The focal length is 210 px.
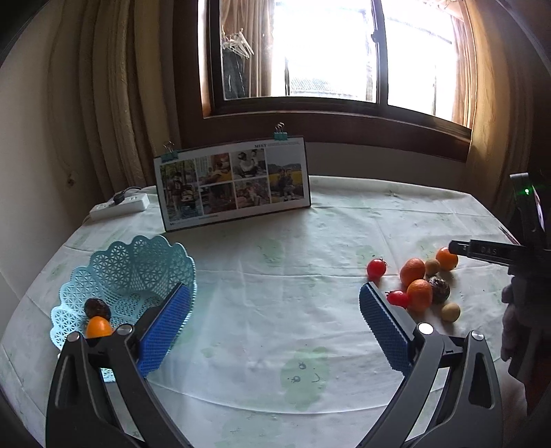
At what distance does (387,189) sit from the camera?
1.556 ft

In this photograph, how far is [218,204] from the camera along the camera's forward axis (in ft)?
1.261

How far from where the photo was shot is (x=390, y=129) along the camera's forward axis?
2.154ft

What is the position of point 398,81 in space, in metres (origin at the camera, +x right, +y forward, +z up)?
(0.547, 0.646, 0.632)

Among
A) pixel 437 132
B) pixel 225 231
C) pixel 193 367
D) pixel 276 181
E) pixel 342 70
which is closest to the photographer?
pixel 193 367

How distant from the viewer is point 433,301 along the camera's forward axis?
0.209 meters

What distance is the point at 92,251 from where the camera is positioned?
316 millimetres

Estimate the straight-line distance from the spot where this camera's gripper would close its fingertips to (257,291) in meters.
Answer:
0.137

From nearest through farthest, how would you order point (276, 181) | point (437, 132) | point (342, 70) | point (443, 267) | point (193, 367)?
point (193, 367), point (443, 267), point (276, 181), point (437, 132), point (342, 70)

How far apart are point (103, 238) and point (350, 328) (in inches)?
19.18

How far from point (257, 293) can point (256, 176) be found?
22.1 centimetres

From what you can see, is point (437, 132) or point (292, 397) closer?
point (292, 397)

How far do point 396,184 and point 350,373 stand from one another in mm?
474

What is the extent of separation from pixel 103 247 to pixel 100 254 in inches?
4.96

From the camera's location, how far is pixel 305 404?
0.453ft

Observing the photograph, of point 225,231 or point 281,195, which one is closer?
point 225,231

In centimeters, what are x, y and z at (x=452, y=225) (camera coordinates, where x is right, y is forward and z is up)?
(40.3, 35.1, 0.2)

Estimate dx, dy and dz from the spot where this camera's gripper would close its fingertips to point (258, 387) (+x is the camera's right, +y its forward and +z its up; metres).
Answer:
(-0.013, 0.024, -0.115)

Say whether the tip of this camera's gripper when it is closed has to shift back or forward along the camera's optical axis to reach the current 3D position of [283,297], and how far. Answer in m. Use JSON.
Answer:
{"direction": "forward", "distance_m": 0.117}

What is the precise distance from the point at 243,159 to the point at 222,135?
457 millimetres

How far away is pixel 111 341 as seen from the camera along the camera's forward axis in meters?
0.052

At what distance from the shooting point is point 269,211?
411 mm

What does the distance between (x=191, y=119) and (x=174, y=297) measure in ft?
2.681

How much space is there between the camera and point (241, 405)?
0.139 m

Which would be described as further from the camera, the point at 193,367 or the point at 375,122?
the point at 375,122

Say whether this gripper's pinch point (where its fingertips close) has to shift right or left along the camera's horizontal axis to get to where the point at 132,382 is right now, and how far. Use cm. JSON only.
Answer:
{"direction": "left", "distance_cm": 4.1}

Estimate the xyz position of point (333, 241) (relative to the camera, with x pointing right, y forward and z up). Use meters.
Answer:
(0.098, 0.334, -0.024)
